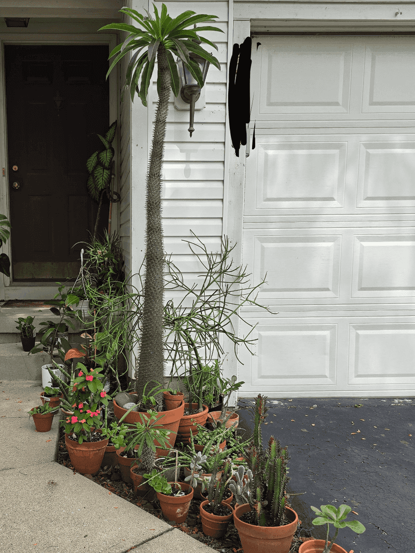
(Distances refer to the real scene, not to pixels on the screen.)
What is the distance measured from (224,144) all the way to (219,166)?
14 cm

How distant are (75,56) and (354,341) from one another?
136 inches

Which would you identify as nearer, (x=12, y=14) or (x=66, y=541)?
(x=66, y=541)

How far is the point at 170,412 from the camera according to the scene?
191 centimetres

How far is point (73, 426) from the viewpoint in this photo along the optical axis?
1927mm

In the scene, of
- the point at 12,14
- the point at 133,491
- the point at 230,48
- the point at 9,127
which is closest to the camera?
the point at 133,491

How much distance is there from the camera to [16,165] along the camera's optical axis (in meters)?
4.01

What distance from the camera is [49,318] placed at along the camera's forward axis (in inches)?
130

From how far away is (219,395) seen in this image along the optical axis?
2381mm

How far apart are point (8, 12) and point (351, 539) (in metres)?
3.91

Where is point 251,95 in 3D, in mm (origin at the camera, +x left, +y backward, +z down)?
(-290, -2834, -1185)

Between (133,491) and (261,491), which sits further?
(133,491)

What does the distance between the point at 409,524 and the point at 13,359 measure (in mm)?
2520

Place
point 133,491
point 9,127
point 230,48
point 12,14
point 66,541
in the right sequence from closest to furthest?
point 66,541 < point 133,491 < point 230,48 < point 12,14 < point 9,127

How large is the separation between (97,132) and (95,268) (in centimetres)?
146

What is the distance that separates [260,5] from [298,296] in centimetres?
185

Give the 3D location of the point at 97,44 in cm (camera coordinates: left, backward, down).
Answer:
(99, -388, -208)

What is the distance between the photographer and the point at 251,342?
2965 millimetres

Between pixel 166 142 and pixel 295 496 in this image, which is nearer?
pixel 295 496

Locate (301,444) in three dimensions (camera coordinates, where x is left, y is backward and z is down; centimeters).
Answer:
(-51, -236, 92)

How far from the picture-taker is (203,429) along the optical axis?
2.11 metres

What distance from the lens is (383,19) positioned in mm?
2682

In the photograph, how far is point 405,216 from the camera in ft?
9.75
